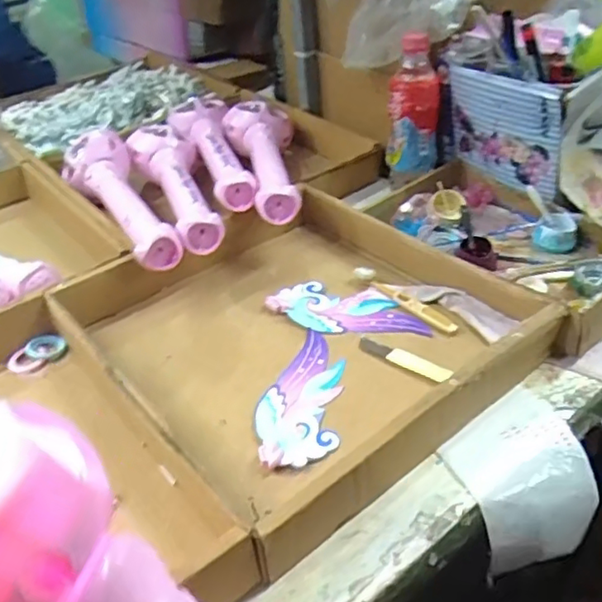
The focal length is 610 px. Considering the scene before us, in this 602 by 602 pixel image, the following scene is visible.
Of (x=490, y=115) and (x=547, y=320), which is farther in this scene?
(x=490, y=115)

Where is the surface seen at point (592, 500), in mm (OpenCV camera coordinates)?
(239, 163, 496)

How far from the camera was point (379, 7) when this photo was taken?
2.362ft

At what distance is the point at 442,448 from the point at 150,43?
1.05 m

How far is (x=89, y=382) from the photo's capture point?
0.58m

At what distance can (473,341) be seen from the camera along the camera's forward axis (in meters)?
0.59

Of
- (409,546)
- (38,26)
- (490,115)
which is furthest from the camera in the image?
(38,26)

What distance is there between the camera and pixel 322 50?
901 millimetres

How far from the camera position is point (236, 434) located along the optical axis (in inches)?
20.44

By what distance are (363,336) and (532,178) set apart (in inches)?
12.16

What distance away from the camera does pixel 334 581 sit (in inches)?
16.35

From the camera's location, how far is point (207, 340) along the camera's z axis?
0.63 meters

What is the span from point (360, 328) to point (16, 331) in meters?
0.35

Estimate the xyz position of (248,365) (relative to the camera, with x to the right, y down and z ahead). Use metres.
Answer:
(-0.052, 0.064, 0.603)

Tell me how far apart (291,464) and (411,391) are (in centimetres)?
12.8

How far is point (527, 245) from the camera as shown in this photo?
72.4cm

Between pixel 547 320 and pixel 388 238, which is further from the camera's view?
pixel 388 238

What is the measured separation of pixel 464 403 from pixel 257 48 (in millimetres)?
887

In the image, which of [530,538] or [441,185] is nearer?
[530,538]

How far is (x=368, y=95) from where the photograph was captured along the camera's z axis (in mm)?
862

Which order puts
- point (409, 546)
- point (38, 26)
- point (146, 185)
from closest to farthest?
point (409, 546) → point (146, 185) → point (38, 26)

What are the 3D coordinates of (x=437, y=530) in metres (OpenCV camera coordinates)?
(0.100, 0.167, 0.442)

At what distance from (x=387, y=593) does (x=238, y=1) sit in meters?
0.98
